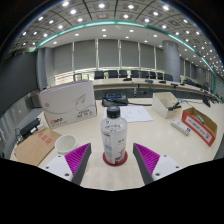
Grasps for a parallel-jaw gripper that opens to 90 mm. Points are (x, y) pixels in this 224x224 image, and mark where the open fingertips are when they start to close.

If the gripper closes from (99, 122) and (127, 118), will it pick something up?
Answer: Yes

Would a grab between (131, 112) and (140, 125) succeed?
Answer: No

